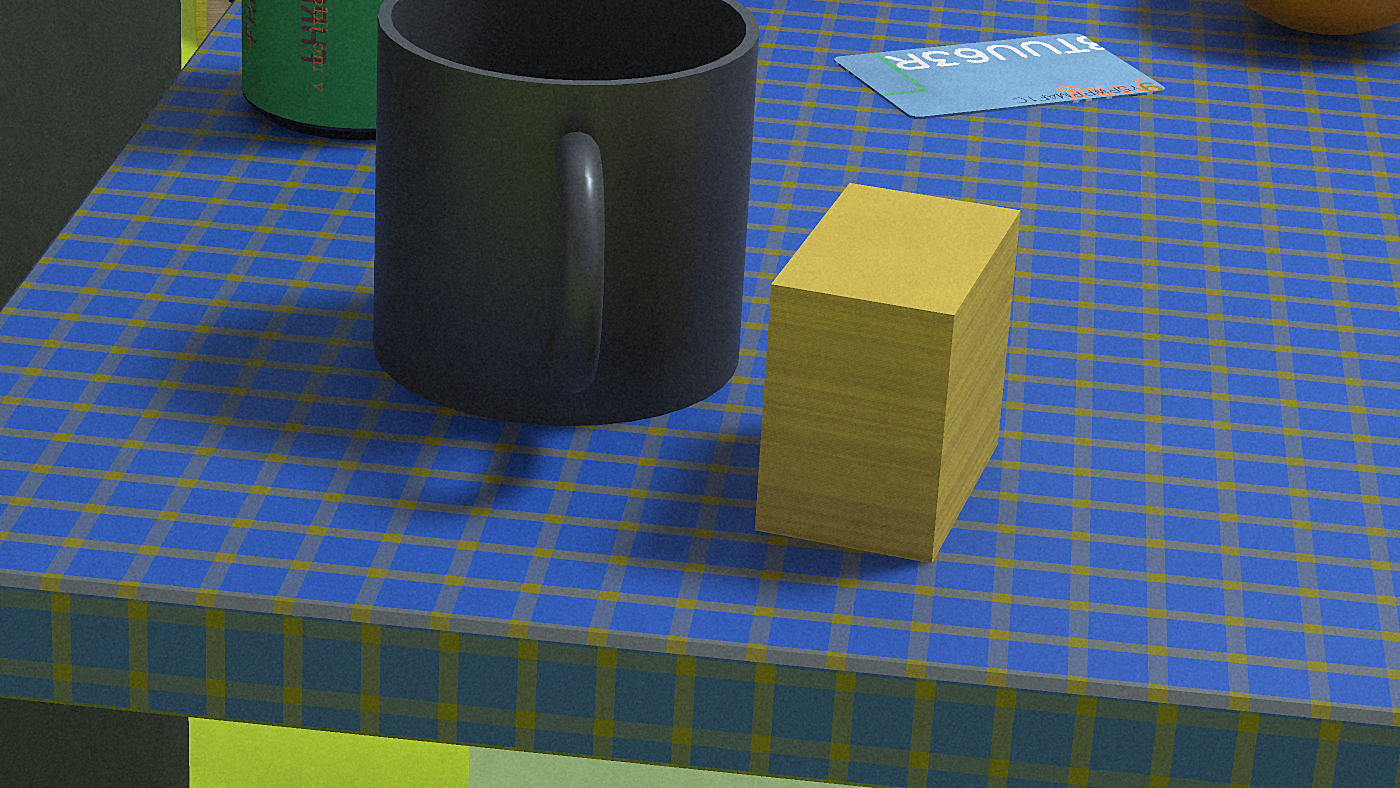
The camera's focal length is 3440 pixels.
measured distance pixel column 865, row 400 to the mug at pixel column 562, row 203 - 3.1 inches
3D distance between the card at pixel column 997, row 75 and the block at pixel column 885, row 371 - 12.6 inches
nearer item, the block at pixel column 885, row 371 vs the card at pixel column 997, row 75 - The block
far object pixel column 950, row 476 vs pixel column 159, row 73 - Pixel column 159, row 73
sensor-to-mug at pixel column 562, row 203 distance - 29.3 inches
